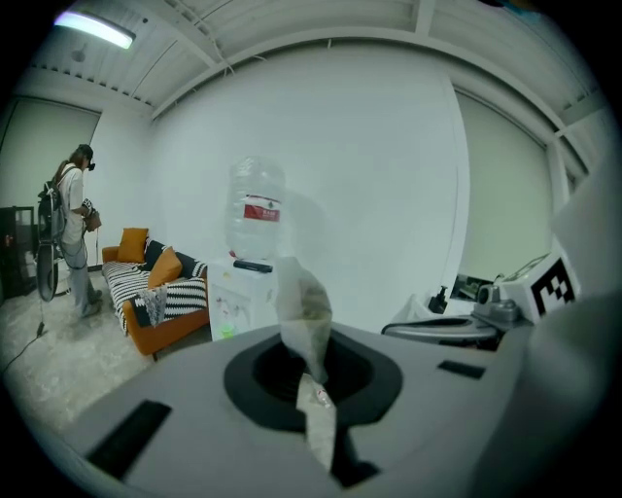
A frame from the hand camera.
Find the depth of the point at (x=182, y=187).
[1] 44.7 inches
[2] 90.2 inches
1

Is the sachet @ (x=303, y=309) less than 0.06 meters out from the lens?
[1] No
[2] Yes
1

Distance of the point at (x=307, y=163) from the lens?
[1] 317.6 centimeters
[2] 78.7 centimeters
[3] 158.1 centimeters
2

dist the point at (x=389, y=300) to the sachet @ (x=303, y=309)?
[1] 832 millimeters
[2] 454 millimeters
1

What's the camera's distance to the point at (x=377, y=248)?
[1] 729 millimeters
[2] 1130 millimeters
1

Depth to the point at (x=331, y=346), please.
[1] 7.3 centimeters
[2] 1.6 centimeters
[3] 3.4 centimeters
1

